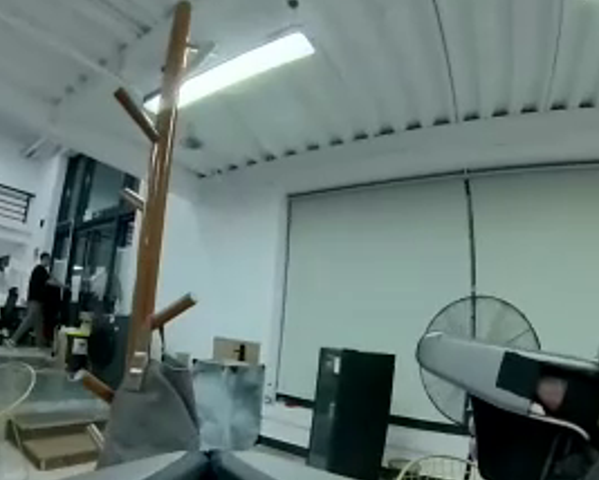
Query: How far away from the viewer does the spot at (x=505, y=283) sit? Answer in a sentence.
Result: In this image, the depth of the spot at (x=505, y=283) is roughly 3.10 metres.
Query: Looking at this photo, is the spot at (x=14, y=21) or the spot at (x=153, y=420) farther from where the picture was taken? Answer in a sentence.
Result: Between the spot at (x=153, y=420) and the spot at (x=14, y=21), the one that lies farther from the camera is the spot at (x=14, y=21).
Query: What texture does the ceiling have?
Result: The ceiling has a corrugated, ridged texture.
Query: Find the depth of the stand at (x=158, y=191). Answer in a sentence.
Result: From where the picture was taken, the stand at (x=158, y=191) is about 0.49 metres away.
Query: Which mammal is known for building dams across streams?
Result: The beaver
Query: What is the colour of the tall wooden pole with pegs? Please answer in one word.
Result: Brown
Query: Tell me the distance from the viewpoint to the spot at (x=21, y=70). Answer in a sentence.
Result: The z-distance from the camera to the spot at (x=21, y=70) is 2.23 metres.
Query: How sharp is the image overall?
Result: Somewhat blurry
